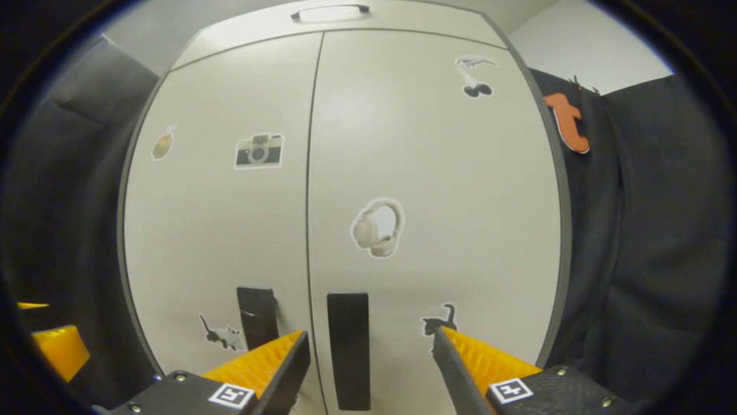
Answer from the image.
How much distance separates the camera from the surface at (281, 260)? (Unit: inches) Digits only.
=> 7.6
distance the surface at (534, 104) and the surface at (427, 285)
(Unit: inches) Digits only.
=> 10.8
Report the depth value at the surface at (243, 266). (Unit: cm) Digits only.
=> 19.1
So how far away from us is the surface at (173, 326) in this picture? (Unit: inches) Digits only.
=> 7.1
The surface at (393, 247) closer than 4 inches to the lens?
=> No.
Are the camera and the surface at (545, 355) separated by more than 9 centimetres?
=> Yes.
